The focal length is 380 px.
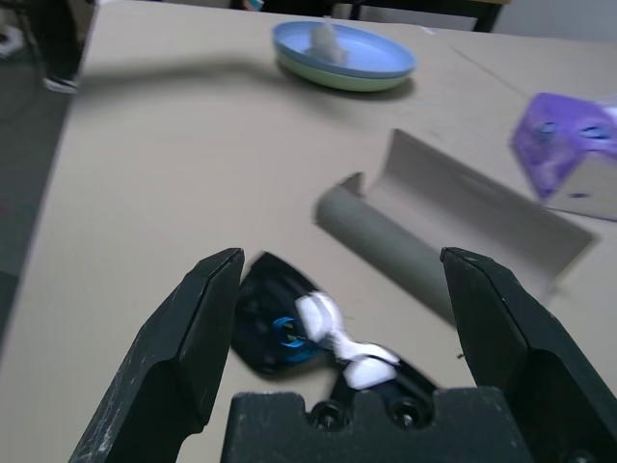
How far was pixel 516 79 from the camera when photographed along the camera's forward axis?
0.62 metres

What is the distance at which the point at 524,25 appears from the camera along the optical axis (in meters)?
1.61

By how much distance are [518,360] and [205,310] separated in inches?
2.75

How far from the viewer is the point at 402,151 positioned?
0.976ft

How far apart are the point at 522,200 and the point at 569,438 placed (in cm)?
21.4

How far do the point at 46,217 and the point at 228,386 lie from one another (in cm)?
15.6

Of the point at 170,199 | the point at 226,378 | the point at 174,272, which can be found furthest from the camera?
the point at 170,199

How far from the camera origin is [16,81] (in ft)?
5.79

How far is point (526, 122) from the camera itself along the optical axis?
0.39m

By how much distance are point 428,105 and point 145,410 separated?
1.580 feet

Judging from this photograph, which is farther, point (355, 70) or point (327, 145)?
point (355, 70)

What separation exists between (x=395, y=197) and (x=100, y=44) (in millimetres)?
381

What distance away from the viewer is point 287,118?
15.05 inches

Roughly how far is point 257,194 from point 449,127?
26.7 centimetres

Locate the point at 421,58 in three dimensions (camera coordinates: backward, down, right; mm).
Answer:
(-613, -278, 190)

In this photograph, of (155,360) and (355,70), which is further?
(355,70)

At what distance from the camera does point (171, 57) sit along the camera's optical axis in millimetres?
441

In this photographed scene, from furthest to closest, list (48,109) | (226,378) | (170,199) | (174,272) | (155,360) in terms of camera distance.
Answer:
(48,109) > (170,199) > (174,272) > (226,378) > (155,360)

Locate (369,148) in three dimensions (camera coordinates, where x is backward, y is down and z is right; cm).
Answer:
(-36.7, -7.9, 6.3)

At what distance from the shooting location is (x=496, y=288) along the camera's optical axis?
0.09m

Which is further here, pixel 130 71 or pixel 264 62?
pixel 264 62

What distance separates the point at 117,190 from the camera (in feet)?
0.85

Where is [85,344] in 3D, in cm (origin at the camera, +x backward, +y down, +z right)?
(-17.7, 5.5, -10.4)
